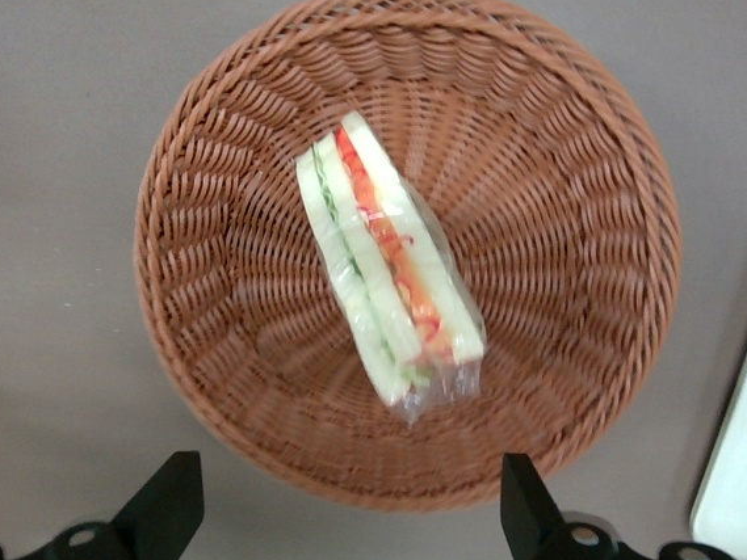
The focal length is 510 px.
[INFO] true distance the basket @ [562, 238] to the sandwich @ [387, 285]: 135 mm
[INFO] the basket @ [562, 238] width: 286 mm
[INFO] farther target (the basket @ [562, 238], the sandwich @ [387, 285]): the basket
